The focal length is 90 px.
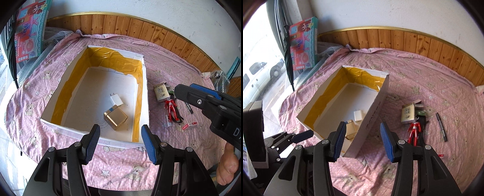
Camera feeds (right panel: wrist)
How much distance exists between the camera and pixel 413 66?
51.5 cm

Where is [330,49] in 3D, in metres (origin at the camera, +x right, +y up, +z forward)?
(-0.259, 0.413, 0.652)

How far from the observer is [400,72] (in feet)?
1.622

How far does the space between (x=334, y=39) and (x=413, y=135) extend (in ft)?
3.177

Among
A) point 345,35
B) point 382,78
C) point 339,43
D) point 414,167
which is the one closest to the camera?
point 414,167

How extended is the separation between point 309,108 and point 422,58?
2.379ft

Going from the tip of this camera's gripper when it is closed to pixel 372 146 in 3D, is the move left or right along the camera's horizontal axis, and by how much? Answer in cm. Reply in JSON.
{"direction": "right", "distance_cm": 3.4}

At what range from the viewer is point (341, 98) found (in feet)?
1.457

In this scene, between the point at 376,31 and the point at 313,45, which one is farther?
the point at 313,45

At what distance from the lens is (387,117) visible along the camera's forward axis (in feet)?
1.154

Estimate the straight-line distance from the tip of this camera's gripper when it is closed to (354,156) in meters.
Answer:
0.193

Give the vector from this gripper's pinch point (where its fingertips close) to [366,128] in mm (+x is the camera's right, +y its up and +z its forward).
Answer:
(12, -47, 138)

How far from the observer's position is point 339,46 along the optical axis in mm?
693

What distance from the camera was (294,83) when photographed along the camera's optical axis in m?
0.643

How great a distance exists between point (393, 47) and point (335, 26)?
543mm

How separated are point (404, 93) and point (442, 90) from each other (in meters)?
0.247

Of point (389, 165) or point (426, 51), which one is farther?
point (426, 51)

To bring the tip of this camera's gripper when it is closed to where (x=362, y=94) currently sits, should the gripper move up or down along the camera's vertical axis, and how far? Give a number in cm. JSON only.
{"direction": "up", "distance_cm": 6.3}

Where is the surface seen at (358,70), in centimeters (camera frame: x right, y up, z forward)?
(-1.5, 12.7, 38.3)

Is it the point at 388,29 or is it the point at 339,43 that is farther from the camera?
the point at 339,43

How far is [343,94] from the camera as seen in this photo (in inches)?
18.03

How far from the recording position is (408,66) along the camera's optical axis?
519mm

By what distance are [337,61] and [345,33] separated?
11.08 inches

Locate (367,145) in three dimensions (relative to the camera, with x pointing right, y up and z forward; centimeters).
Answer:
(1.9, -15.9, 29.7)

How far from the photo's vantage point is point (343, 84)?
46.7 cm

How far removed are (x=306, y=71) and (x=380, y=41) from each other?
2.268 ft

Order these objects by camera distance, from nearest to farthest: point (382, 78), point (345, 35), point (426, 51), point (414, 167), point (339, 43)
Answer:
1. point (414, 167)
2. point (382, 78)
3. point (426, 51)
4. point (345, 35)
5. point (339, 43)
